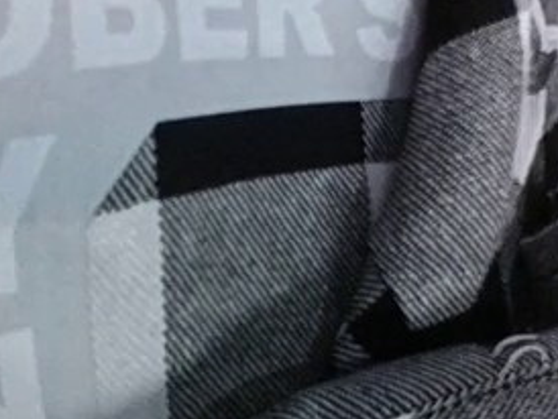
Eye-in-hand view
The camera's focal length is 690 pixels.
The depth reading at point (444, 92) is 10 cm.
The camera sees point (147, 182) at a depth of 8 cm.
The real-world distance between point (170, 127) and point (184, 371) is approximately 3 cm.
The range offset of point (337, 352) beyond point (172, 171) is 2 cm.
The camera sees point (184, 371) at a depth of 9 cm.
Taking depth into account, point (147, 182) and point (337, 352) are 4 cm apart.
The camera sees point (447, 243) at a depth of 10 cm.
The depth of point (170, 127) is 8 cm.
